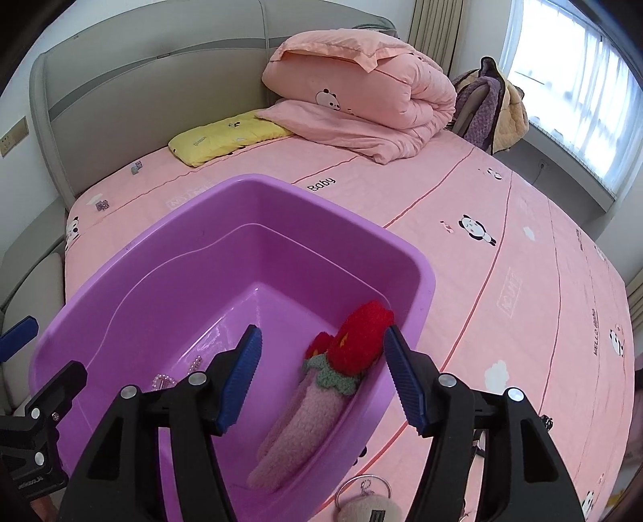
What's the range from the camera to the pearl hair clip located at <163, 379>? Around 9.7 inches.
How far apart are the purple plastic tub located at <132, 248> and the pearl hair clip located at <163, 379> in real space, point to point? Around 6.8 inches.
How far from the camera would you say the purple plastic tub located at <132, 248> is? Around 7.3 inches.
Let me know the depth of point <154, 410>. Around 2.3 inches.
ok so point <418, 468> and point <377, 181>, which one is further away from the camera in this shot Point <377, 181>.
